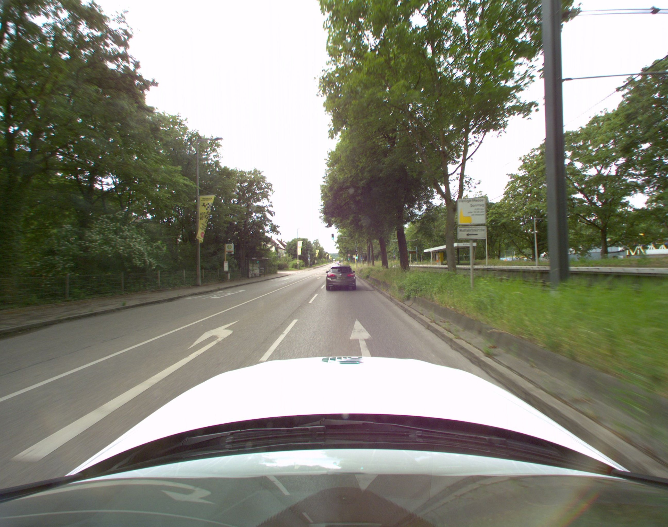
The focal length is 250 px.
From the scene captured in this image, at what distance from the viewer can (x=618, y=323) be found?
2.50 metres

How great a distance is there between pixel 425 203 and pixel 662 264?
1308 cm

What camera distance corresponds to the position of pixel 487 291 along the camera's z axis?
4.73 metres

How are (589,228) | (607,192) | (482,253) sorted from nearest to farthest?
(607,192) < (589,228) < (482,253)

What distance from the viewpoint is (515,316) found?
3.84 metres

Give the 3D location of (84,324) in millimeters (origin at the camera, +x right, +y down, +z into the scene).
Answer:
(-7375, 1787, 7259)

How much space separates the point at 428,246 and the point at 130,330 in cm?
5193

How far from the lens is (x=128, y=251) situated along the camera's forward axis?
13.5 m

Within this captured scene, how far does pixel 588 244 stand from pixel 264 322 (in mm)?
32075

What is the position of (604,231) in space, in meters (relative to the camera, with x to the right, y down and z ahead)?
(21.74, -2.47, 20.45)

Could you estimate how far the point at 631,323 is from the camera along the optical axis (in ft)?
8.14

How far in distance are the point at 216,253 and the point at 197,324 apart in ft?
78.0

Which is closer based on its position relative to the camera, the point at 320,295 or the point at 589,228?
the point at 320,295

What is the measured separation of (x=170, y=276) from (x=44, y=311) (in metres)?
9.48

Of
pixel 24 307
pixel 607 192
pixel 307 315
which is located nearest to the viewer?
pixel 307 315

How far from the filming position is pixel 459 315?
5309 mm

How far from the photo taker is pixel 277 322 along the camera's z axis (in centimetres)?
662

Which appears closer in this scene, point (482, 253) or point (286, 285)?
point (286, 285)

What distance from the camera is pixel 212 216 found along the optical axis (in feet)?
75.9

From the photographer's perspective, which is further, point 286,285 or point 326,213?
point 286,285

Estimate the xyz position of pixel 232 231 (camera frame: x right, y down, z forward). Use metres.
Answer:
(-13.53, -3.82, 31.92)

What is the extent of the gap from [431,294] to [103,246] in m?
13.9

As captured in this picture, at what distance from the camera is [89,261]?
12.0 metres
